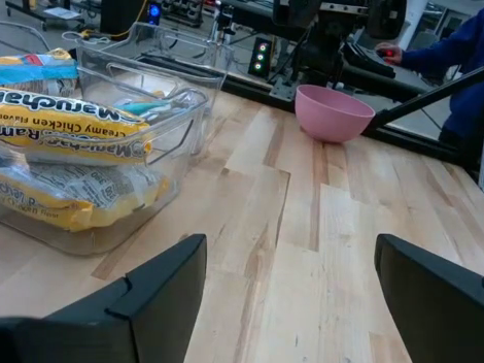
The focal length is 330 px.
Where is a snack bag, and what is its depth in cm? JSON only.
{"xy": [35, 122], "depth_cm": 21.5}
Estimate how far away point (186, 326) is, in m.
0.087
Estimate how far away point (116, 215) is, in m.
0.259
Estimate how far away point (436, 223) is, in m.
0.459
